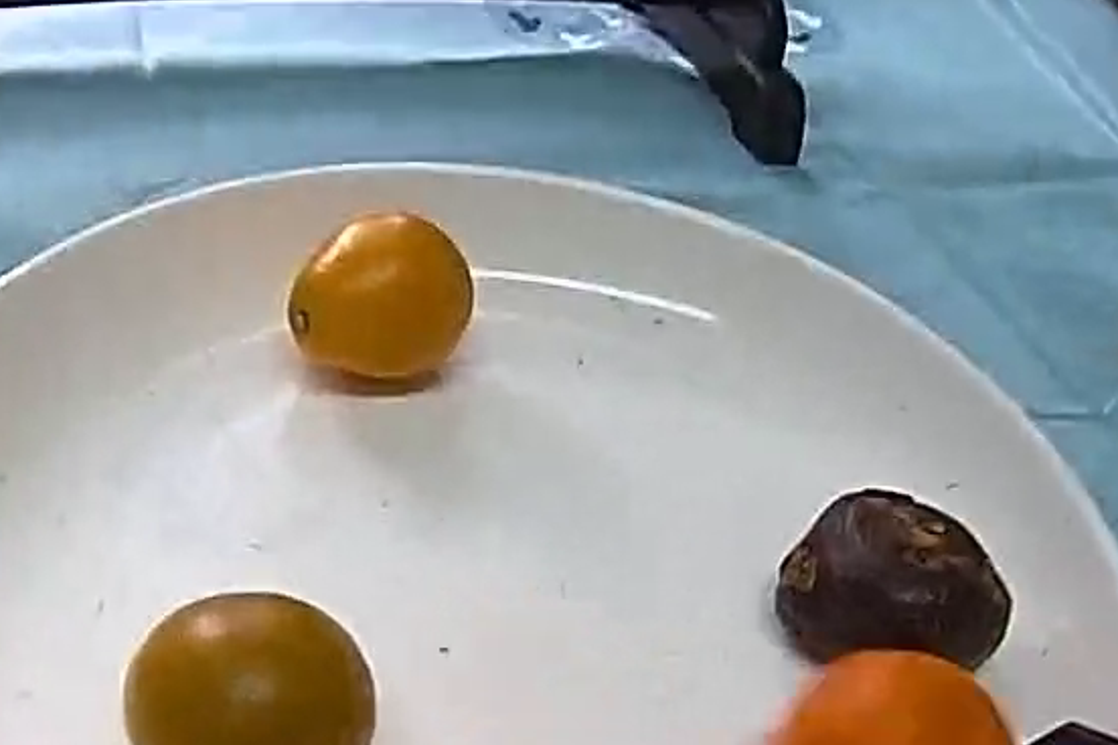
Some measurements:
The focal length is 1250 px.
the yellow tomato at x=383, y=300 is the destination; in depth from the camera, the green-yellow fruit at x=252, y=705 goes farther
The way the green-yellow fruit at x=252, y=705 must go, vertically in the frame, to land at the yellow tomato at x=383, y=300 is up.
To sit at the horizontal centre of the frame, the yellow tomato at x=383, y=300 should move right.
